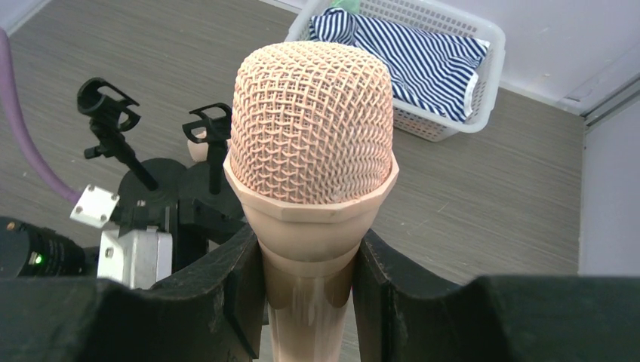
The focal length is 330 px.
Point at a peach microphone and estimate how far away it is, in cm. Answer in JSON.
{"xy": [312, 166], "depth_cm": 7.9}
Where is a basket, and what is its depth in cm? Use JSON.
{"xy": [432, 16], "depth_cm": 61.7}
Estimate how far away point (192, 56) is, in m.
0.630
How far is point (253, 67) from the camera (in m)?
0.081
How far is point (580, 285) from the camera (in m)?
0.033
